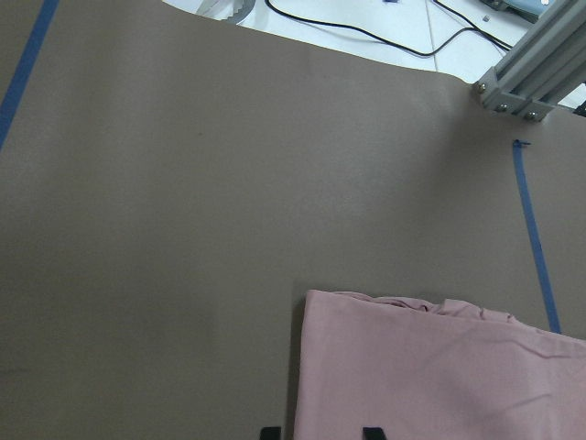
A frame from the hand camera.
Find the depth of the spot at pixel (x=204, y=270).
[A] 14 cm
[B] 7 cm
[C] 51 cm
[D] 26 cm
[D]
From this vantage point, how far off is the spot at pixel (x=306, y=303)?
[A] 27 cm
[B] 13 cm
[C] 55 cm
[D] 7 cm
[A]
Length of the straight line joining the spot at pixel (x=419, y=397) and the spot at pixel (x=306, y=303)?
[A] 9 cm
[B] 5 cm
[A]
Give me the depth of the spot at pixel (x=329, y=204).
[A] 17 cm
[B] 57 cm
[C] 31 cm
[C]
